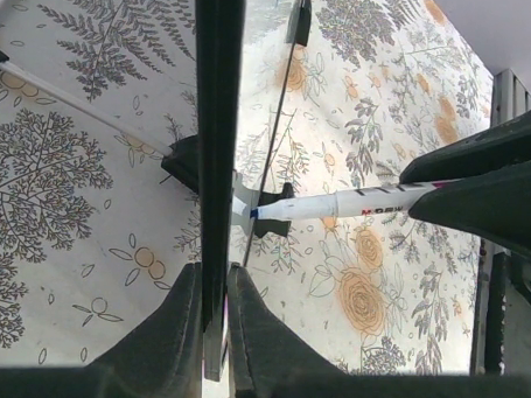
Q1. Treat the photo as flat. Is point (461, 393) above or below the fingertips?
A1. below

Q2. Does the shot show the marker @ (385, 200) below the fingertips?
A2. no

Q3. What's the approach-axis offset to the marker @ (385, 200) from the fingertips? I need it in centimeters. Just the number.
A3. 3.8

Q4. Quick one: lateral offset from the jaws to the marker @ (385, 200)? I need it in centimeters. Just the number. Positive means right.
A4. 6.0

